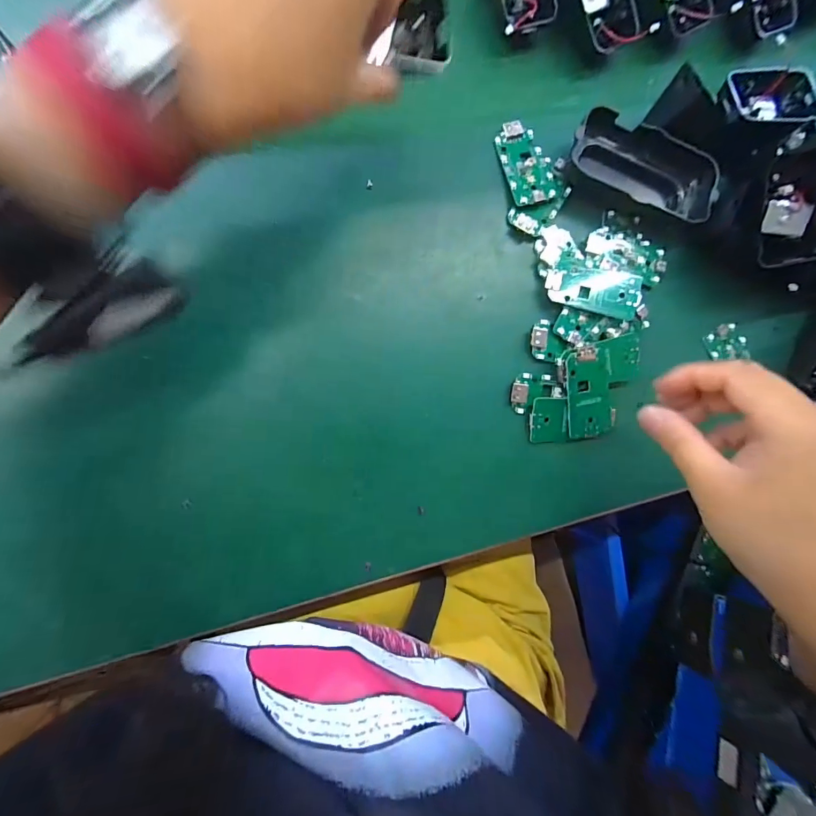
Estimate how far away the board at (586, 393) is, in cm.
28.5
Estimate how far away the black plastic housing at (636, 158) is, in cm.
29.9
